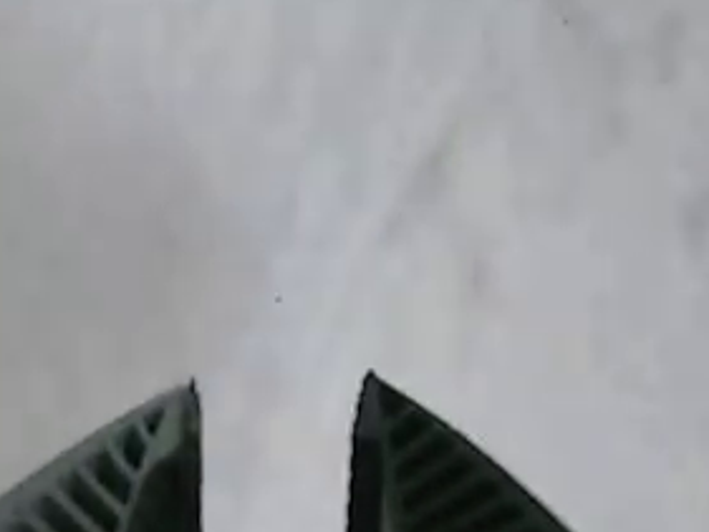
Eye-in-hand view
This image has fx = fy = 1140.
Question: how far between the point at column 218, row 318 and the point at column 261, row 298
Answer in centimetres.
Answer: 0.7 cm

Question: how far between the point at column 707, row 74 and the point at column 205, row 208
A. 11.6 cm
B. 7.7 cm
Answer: B. 7.7 cm

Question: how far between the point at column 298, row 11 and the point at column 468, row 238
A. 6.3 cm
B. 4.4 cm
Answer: B. 4.4 cm

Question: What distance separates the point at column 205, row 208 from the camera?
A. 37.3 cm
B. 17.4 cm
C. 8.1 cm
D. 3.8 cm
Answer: B. 17.4 cm

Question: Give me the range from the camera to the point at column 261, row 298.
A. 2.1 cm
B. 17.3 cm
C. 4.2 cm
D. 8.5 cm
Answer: B. 17.3 cm

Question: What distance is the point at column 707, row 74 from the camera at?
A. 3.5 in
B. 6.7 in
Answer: B. 6.7 in

